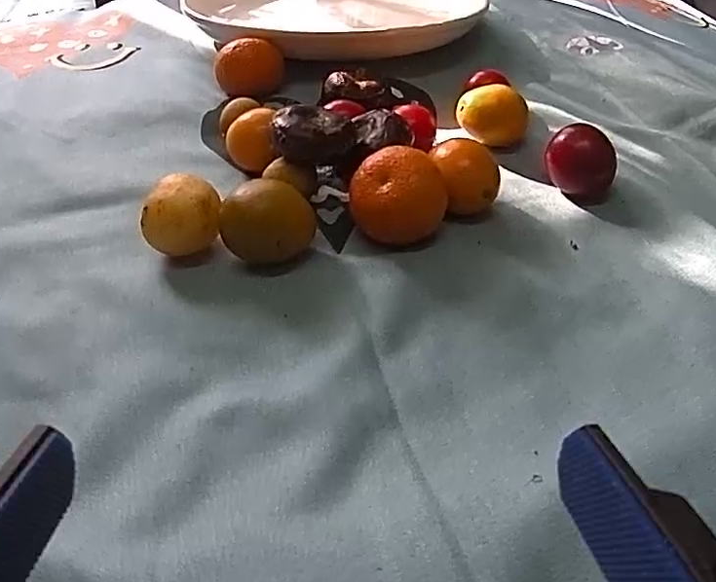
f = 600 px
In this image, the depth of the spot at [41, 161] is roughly 33 cm.
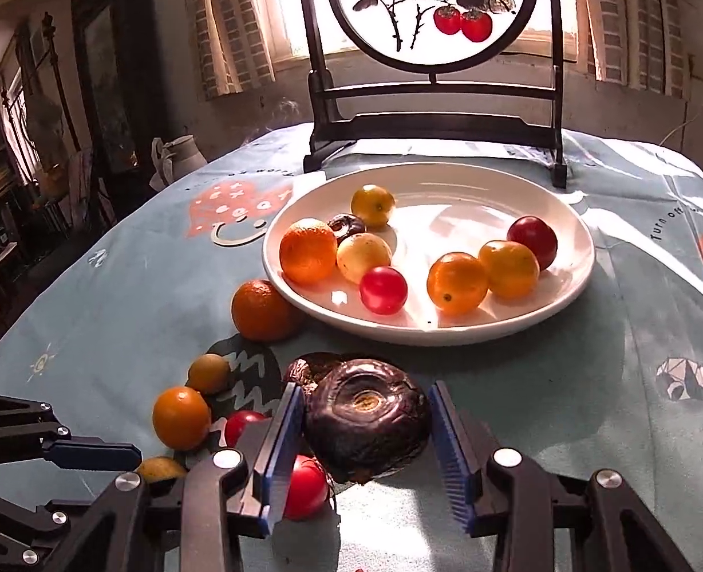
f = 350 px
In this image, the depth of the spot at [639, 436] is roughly 12 cm.
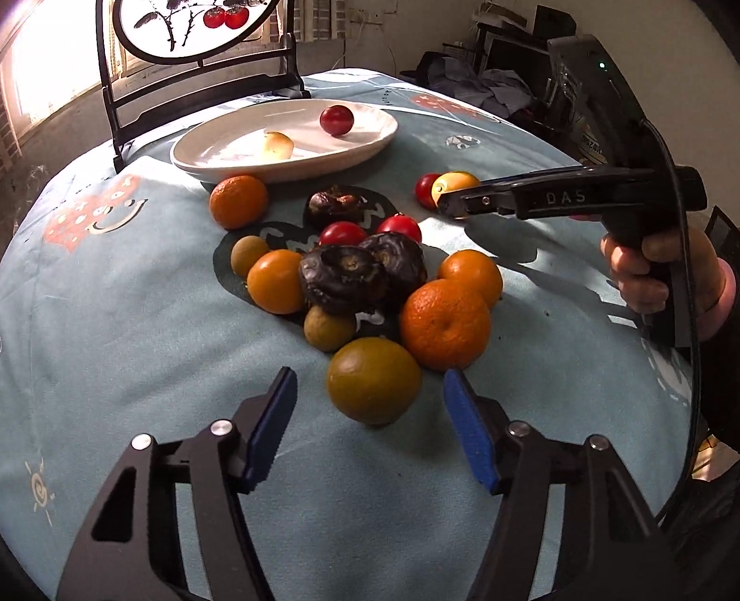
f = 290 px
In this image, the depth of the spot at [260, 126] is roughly 33 cm.
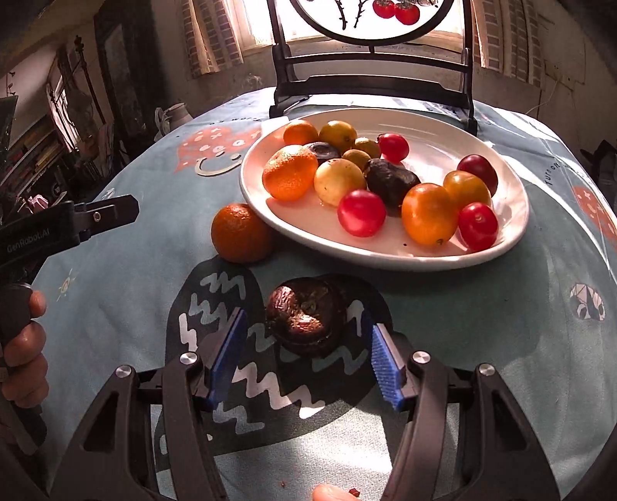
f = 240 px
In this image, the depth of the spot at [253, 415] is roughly 10 cm.
